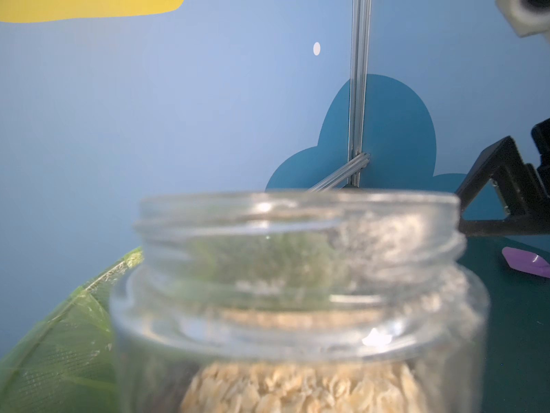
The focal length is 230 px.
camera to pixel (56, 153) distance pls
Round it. about 34 cm
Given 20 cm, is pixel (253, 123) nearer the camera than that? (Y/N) N
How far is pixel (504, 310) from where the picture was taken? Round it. about 41 cm
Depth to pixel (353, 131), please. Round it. about 73 cm
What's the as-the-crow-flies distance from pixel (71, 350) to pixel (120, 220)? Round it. about 23 cm
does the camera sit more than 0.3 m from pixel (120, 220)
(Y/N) Y
